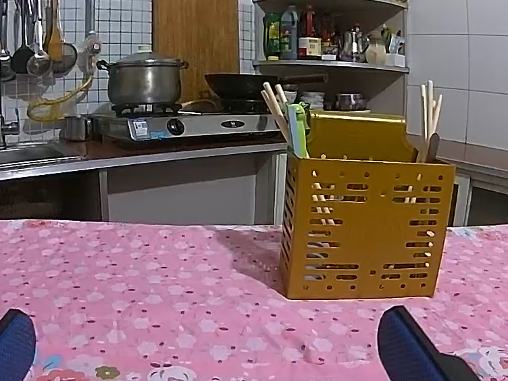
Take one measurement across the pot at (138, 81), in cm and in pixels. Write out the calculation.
Actual span ≈ 16.8 cm
Edge pixels: (141, 53), (143, 105)
Span in pixels = √((143 − 141)² + (105 − 53)²) = 52 px
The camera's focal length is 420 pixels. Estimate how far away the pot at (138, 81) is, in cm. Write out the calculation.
Distance from the camera = focal length × actual span ÷ span in pixels = 420 × 16.8 ÷ 52 = 135.7 cm
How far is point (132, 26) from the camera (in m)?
1.603
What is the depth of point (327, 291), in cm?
36.6
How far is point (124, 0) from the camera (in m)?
1.561
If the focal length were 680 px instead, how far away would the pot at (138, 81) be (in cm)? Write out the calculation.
Distance from the camera = focal length × actual span ÷ span in pixels = 680 × 16.8 ÷ 52 = 219.7 cm
